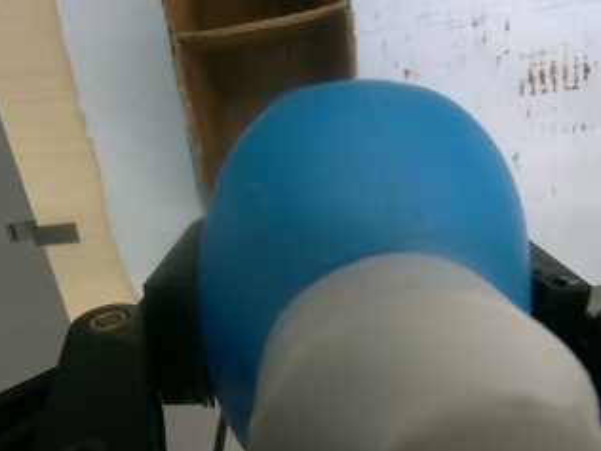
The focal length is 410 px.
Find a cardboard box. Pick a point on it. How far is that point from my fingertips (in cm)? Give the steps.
Where the fingertips would meet: pixel (341, 255), depth ≈ 11.4 cm
Cardboard box: pixel (253, 58), depth ≈ 37.5 cm
Ahead = object depth - fingertip depth = 37.5 - 11.4 = 26.1 cm
Right of the fingertips ≈ -5.8 cm
Down from the fingertips ≈ -16.2 cm
Total distance = sqrt(ahead^2 + right^2 + down^2) = sqrt(26.1^2 + (-5.8)^2 + (-16.2)^2) = 31.3 cm
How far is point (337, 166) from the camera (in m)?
0.083
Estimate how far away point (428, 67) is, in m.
0.391
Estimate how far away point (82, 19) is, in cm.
36.4
